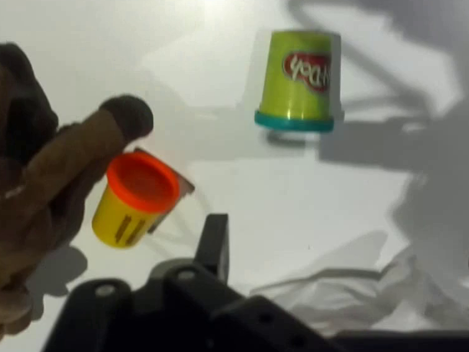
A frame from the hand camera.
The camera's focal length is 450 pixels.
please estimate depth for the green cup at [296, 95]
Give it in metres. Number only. 0.274
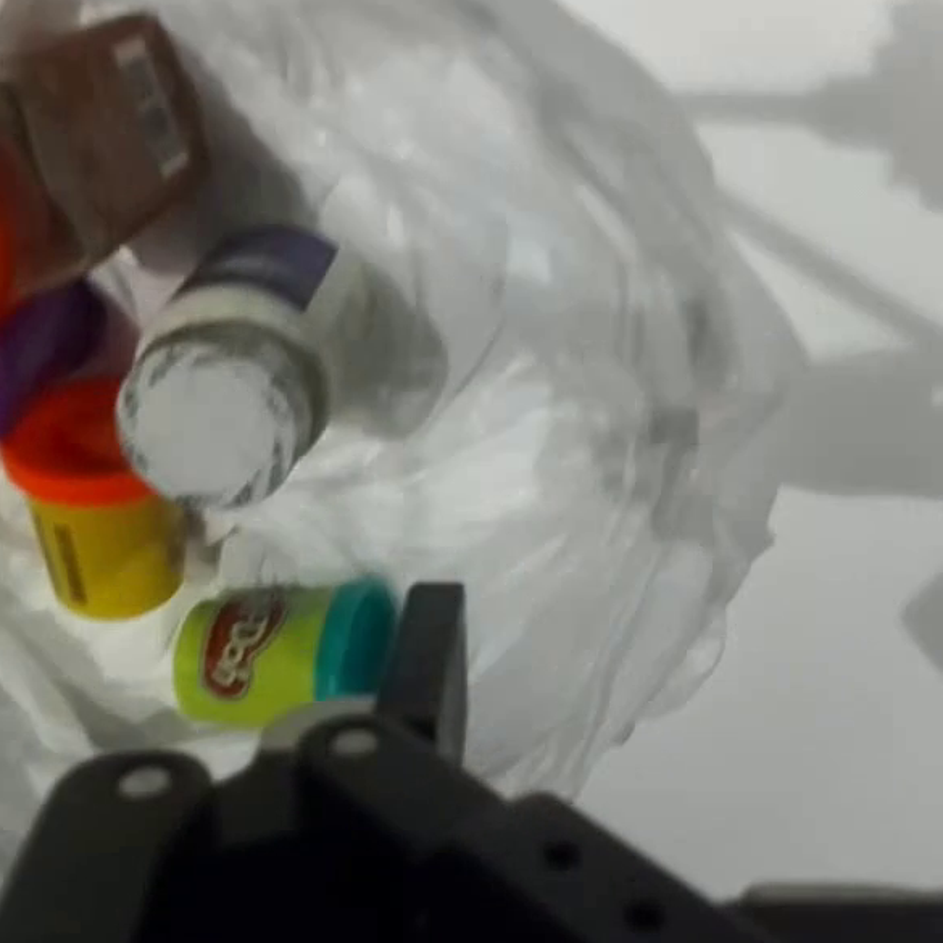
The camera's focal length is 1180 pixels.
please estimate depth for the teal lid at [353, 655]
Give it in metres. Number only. 0.341
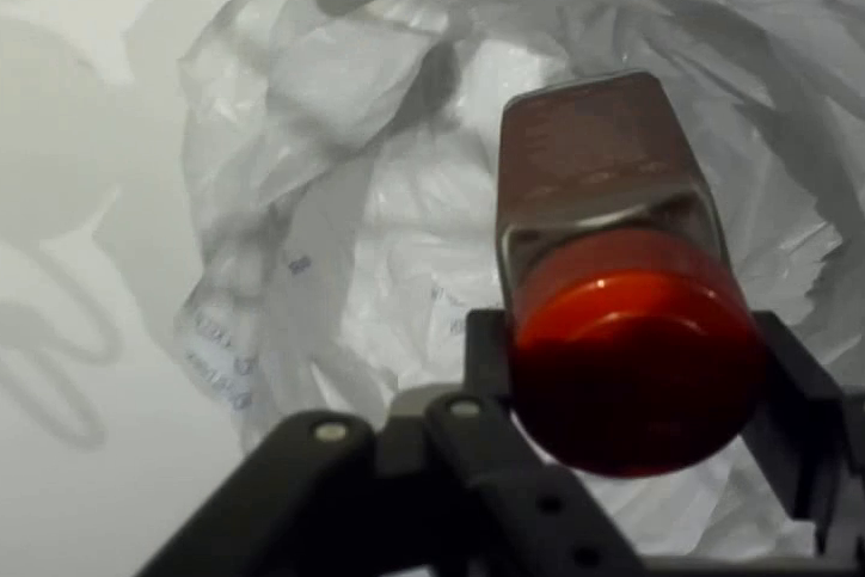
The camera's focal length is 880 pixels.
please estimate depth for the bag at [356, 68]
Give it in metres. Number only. 0.247
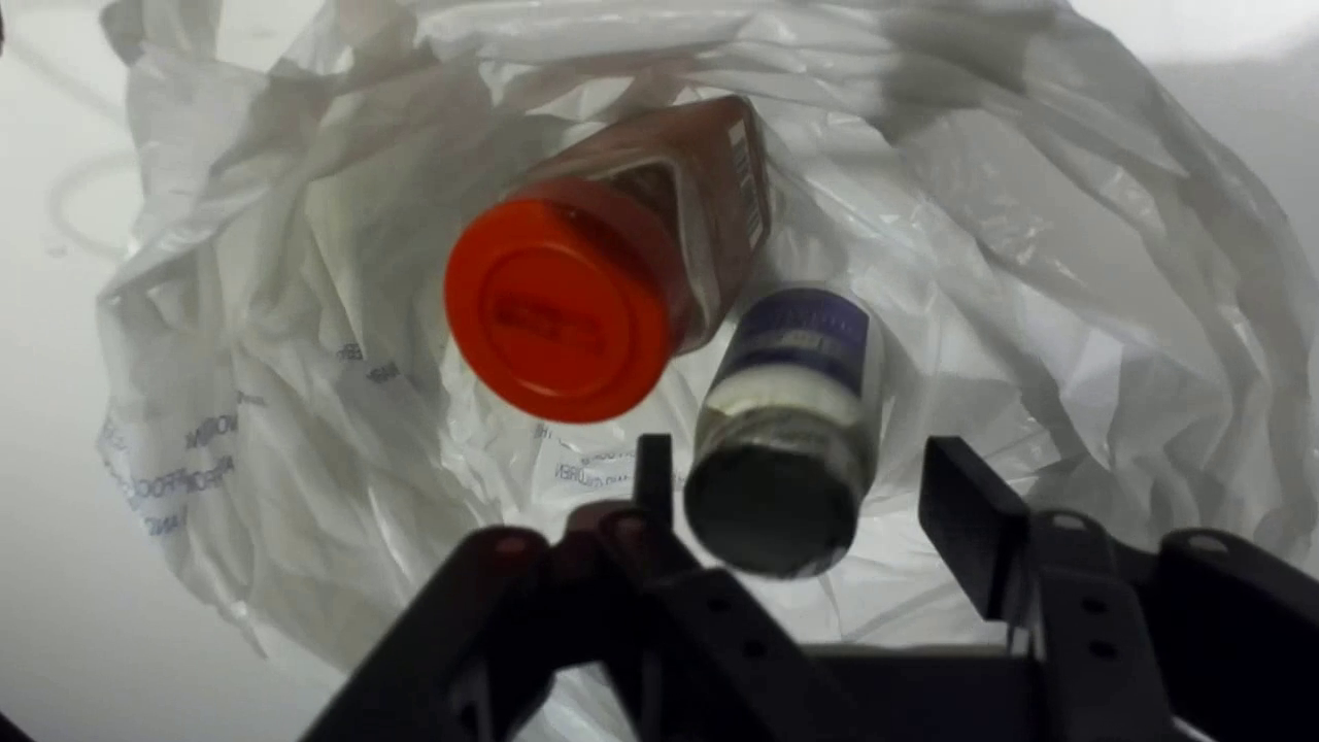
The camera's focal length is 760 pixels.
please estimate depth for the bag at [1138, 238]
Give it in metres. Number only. 0.197
